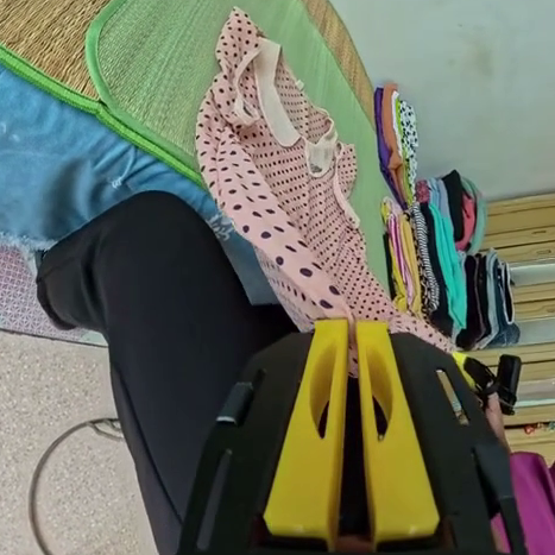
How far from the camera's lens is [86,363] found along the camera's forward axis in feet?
3.11

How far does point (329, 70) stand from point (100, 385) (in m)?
1.31

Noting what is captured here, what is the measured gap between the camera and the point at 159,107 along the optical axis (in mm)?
450

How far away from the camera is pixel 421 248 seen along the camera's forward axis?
119.8 centimetres

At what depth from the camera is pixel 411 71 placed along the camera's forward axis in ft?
4.99

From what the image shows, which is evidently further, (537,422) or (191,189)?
(537,422)

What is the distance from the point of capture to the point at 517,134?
171.8 centimetres

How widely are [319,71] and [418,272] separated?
0.80 meters

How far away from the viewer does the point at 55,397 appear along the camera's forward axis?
837 mm

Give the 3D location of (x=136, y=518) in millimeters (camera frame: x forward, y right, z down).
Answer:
(908, -529, 773)

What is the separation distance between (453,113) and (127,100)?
1938 mm

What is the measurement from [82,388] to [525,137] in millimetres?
2647

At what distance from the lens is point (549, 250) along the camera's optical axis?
6.486ft

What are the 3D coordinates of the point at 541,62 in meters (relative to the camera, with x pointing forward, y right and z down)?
(1.201, 1.261, -1.214)

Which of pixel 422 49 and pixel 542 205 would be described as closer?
pixel 422 49

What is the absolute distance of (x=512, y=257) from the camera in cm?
213.5

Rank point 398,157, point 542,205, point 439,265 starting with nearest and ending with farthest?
1. point 439,265
2. point 398,157
3. point 542,205

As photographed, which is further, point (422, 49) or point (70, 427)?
point (422, 49)

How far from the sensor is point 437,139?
1936 mm

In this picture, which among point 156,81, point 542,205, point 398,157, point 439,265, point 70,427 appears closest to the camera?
point 156,81

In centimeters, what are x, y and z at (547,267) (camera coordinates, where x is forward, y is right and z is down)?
(198.7, 199.9, -15.0)

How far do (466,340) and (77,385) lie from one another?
6.353 feet

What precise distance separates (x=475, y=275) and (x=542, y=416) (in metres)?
1.13
